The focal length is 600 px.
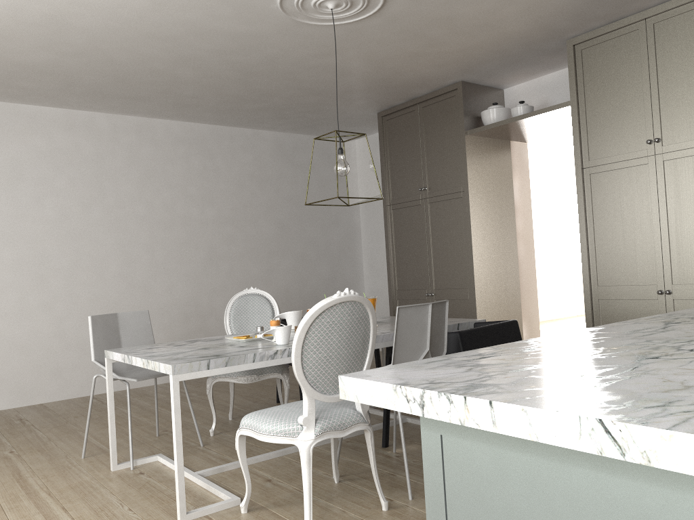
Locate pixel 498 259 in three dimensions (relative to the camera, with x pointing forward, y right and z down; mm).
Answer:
(5000, 1260, -3)

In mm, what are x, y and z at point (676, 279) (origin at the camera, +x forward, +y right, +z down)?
(3606, 1974, 116)

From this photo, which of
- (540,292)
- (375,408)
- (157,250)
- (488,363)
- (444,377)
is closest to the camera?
(444,377)

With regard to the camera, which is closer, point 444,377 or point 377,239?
point 444,377

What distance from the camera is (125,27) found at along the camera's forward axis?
3.46 meters

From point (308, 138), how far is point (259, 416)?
4.60 metres

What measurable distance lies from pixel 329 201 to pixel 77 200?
8.45ft

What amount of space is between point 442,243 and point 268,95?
1897 millimetres

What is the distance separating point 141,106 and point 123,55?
1.18 metres

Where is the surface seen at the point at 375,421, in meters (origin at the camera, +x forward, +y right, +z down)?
(3.53, 0.17, 0.95)

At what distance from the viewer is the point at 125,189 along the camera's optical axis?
5.22m

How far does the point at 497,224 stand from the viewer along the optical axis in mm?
5013

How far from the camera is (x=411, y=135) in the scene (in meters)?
5.36

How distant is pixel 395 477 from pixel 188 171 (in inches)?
152

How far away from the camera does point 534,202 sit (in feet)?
28.8

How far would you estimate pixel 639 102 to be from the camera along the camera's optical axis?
3743mm

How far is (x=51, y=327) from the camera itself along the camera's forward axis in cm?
480

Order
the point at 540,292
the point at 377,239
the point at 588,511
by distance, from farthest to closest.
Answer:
the point at 540,292 > the point at 377,239 > the point at 588,511

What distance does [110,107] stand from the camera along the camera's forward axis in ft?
16.4

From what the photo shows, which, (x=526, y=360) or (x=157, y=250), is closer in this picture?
(x=526, y=360)

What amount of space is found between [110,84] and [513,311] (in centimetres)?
366

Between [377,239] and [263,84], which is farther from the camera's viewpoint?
[377,239]

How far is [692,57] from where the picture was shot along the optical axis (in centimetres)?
349
